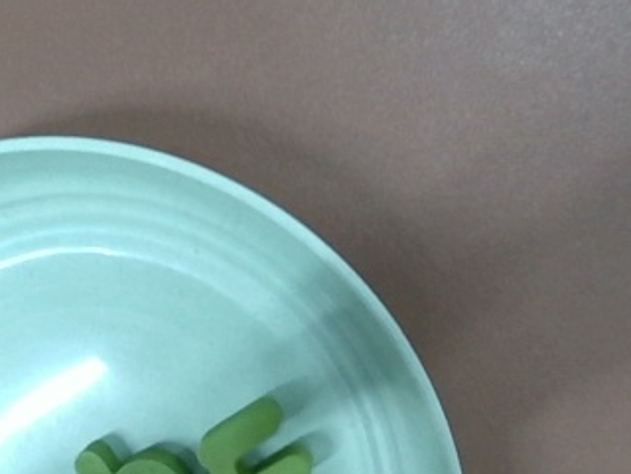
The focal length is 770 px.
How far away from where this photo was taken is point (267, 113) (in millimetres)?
199

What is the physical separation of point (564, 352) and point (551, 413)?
17mm

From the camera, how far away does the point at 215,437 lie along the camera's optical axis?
196 mm

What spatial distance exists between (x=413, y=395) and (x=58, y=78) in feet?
0.408

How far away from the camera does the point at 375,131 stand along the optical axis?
0.647 ft

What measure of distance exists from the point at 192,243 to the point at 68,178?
0.035 meters

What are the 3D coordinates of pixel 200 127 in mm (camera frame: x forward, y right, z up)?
(201, -31, 29)

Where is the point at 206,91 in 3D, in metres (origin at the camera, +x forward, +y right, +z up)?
(0.200, -0.029, 0.038)

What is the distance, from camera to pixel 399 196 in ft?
0.650

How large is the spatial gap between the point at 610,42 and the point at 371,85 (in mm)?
60

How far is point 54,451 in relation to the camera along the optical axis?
209 mm

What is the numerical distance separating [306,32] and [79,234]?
7.9cm

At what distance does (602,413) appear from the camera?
19.9 centimetres

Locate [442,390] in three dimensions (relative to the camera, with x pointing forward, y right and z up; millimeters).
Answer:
(202, 33, -40)

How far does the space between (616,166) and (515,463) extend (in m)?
0.081

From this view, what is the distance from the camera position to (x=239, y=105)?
200mm

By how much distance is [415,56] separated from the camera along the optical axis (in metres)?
0.194

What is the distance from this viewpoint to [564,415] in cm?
20.0
